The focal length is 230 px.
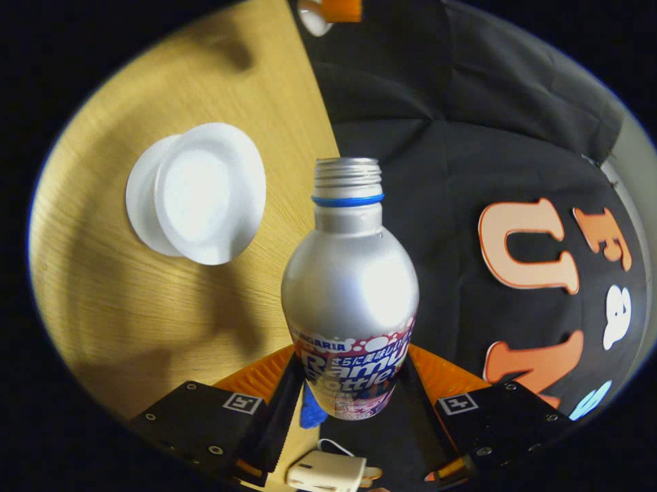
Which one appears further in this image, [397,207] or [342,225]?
[397,207]

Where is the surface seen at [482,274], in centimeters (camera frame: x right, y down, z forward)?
(36.1, 7.5, 42.0)

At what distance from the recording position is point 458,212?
501mm

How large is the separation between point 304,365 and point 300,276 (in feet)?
0.208

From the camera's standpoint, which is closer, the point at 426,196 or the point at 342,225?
the point at 342,225

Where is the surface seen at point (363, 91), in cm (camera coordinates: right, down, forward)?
(8.7, -51.8, 49.0)

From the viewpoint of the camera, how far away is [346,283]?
7.6 centimetres

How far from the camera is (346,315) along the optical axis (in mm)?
75

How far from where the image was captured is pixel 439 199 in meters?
0.531

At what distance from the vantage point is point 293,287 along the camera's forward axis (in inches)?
3.34

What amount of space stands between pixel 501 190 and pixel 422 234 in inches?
11.76

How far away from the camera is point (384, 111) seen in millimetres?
533

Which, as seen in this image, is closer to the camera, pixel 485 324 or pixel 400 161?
pixel 485 324

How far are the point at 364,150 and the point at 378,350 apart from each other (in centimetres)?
67.4

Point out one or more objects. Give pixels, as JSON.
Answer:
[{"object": "teacup", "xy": [209, 190]}, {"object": "silver water bottle", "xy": [348, 287]}]

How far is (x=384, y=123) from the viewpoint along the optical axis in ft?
1.904

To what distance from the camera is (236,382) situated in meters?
0.084

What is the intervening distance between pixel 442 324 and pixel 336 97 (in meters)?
0.756
